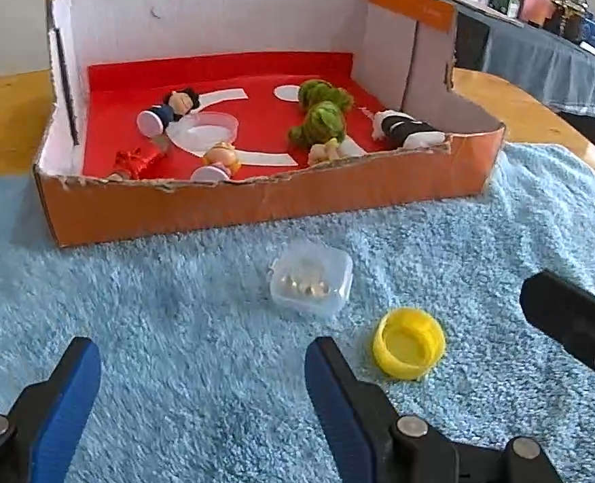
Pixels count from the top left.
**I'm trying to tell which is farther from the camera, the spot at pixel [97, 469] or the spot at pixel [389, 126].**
Between the spot at pixel [97, 469] and the spot at pixel [389, 126], the more distant from the lens is the spot at pixel [389, 126].

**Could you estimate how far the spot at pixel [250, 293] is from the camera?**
Seen from the camera, the spot at pixel [250, 293] lies at a depth of 18.8 centimetres.

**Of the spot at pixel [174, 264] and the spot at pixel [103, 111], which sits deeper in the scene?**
Of the spot at pixel [174, 264] and the spot at pixel [103, 111], the one sitting further away is the spot at pixel [103, 111].

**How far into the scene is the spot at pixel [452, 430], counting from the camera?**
The depth at the spot at pixel [452, 430] is 15.1 centimetres.

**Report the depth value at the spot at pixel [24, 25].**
The spot at pixel [24, 25] has a depth from the camera of 95.3 centimetres.

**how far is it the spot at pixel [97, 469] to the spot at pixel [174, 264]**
The vector from the spot at pixel [97, 469] to the spot at pixel [174, 264] has a length of 10.2 centimetres.

